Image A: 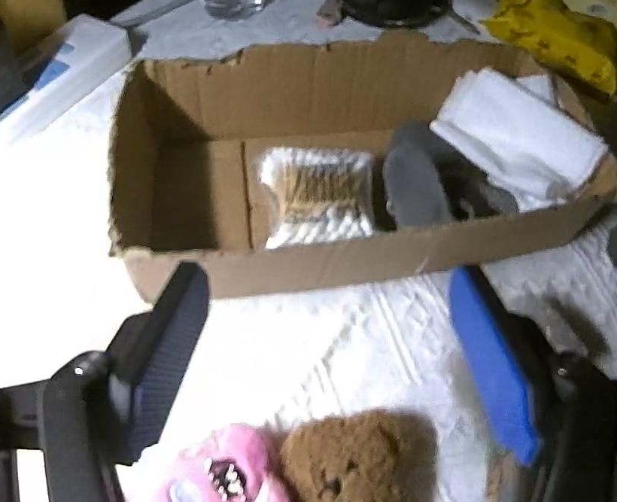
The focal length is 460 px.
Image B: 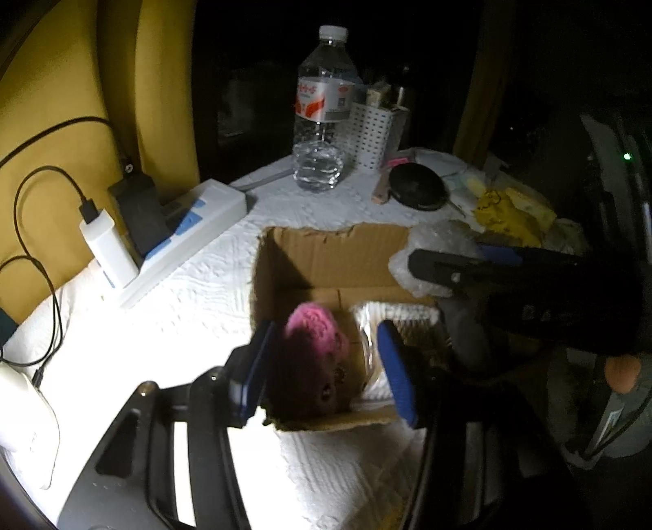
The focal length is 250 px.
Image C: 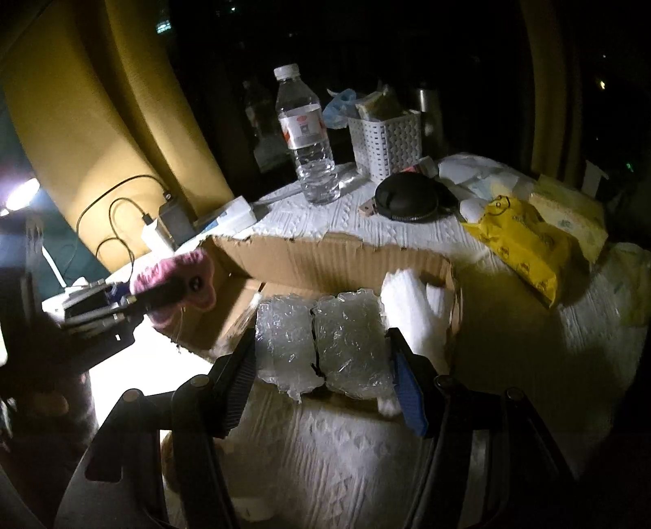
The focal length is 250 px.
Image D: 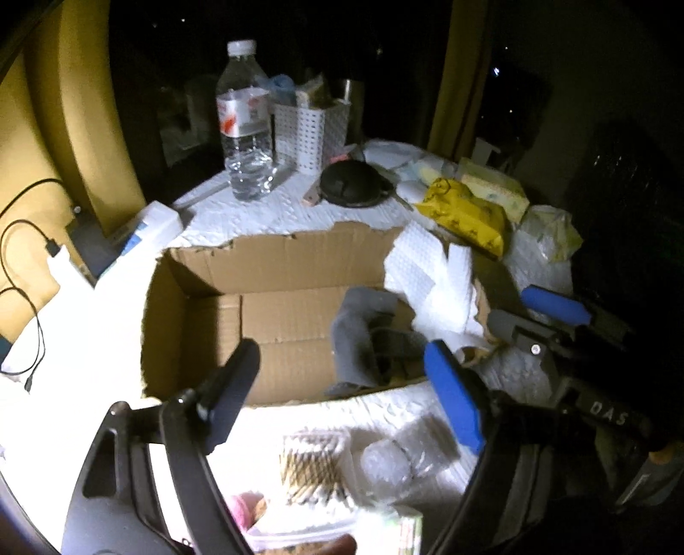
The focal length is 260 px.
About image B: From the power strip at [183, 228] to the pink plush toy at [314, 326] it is 16.6 cm.
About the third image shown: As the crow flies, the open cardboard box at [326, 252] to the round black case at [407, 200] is 14.3 cm.
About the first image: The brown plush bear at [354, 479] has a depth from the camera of 16.8 cm.
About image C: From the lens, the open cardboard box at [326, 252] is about 22.7 cm away.
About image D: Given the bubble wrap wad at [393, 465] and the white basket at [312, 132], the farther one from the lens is the white basket.
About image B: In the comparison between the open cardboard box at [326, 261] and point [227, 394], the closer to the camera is point [227, 394].
